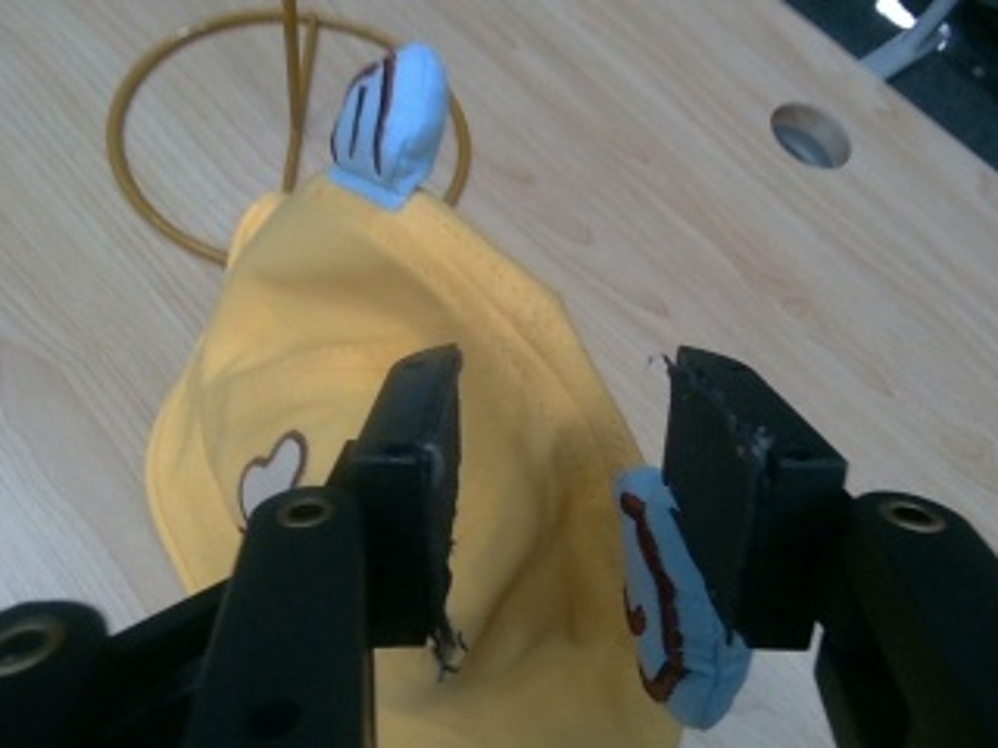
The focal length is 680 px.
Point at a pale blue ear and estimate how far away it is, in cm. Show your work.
Position in the image: (385, 138)
Endpoints: (365, 196), (421, 44)
Size in pixels = sqrt((421 - 365)^2 + (196 - 44)^2) = 162 px
Actual size: about 3.5 cm
Depth = focal length * actual size / size in pixels = 680 * 3.5 / 162 = 14.7 cm
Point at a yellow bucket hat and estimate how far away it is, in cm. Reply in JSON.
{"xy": [244, 431], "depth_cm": 17.9}
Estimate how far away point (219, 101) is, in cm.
31.6
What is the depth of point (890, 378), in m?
0.323
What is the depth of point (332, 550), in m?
0.064
